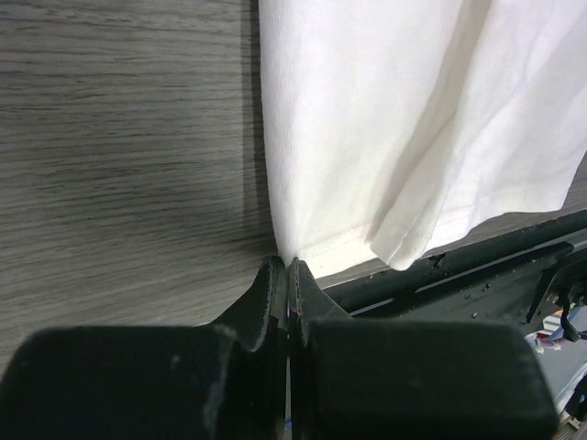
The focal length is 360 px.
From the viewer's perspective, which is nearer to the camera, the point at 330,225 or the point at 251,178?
the point at 251,178

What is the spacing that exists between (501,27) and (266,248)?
14.1 cm

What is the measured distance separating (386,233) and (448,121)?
0.061 m

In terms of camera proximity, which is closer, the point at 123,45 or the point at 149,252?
the point at 123,45

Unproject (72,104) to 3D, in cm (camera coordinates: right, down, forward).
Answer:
(-6.1, -3.2, 9.7)

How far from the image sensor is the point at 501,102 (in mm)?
177

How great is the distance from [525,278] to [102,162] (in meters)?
0.343

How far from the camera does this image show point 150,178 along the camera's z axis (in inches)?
4.61

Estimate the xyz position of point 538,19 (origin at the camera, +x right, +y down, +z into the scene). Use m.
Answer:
(0.114, -0.094, 0.166)

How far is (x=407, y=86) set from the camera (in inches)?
5.85

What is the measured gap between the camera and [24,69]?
89 millimetres

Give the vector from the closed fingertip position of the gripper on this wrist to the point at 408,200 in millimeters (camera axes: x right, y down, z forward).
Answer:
(60, -29, 30)

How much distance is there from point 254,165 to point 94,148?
0.053 m

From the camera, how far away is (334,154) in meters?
0.145

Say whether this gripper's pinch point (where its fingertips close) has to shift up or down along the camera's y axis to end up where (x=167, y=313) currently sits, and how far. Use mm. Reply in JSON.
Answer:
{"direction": "down", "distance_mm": 19}

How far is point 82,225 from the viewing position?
113 mm

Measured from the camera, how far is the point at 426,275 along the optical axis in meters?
0.262

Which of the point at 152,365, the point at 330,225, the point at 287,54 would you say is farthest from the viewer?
the point at 330,225

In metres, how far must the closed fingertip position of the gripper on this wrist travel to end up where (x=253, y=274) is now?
0.018

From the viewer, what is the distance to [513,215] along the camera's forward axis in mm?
261

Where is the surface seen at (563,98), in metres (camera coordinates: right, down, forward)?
(0.158, -0.073, 0.209)

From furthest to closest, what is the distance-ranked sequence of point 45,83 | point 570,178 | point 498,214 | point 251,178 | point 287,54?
1. point 570,178
2. point 498,214
3. point 251,178
4. point 287,54
5. point 45,83

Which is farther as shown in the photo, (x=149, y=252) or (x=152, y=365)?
(x=149, y=252)

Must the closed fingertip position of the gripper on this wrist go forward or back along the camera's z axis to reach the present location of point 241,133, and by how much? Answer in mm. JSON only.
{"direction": "back", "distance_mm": 24}

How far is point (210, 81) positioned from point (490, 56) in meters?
0.127

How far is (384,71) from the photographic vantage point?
0.140m

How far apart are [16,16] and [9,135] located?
2.9 centimetres
